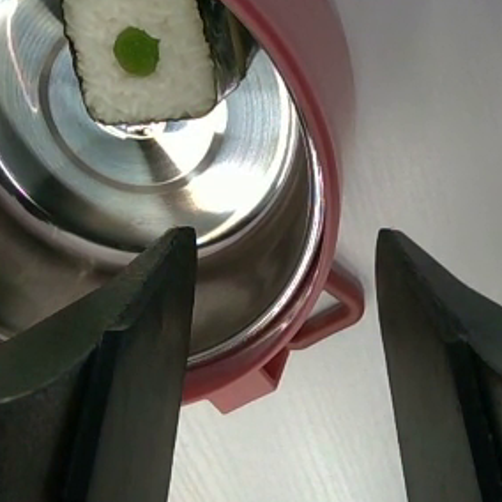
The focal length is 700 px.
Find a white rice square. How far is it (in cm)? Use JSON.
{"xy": [152, 4], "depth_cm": 18.7}
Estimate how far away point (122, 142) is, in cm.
23.2
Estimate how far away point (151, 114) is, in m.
0.199
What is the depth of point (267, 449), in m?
0.291
